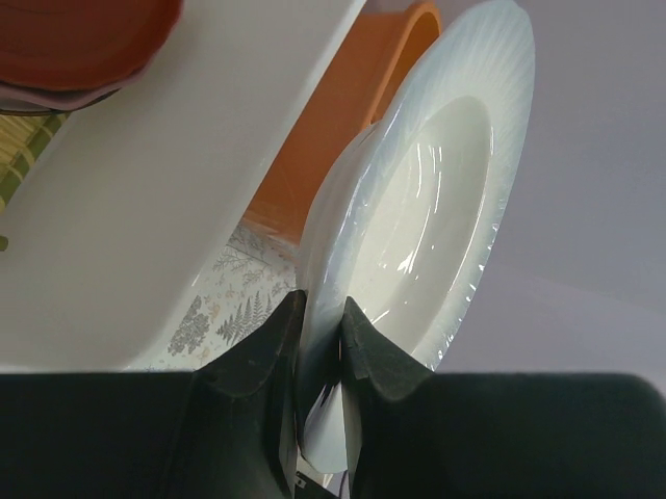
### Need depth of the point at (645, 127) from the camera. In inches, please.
Looks like 19 in.

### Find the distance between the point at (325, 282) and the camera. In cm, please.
Looks like 11 cm.

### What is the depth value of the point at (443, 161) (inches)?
Looks like 8 in.

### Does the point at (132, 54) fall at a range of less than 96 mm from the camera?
no

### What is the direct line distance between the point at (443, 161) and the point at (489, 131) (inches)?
1 in or so.

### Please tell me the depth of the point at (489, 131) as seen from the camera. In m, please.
It's 0.18 m away.

